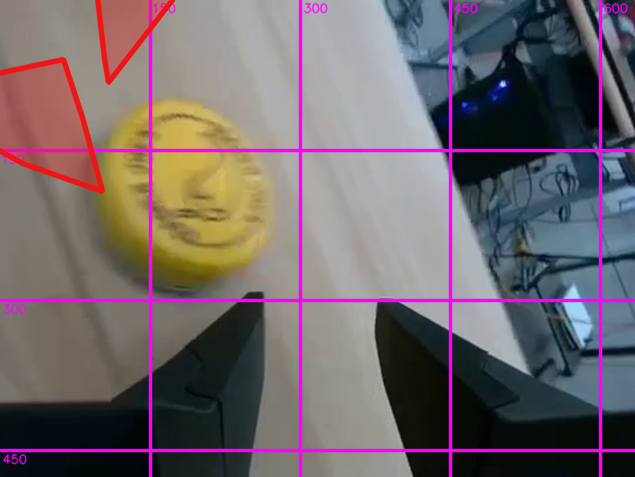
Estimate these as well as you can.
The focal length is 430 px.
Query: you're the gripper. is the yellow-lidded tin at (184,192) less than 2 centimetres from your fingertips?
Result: No.
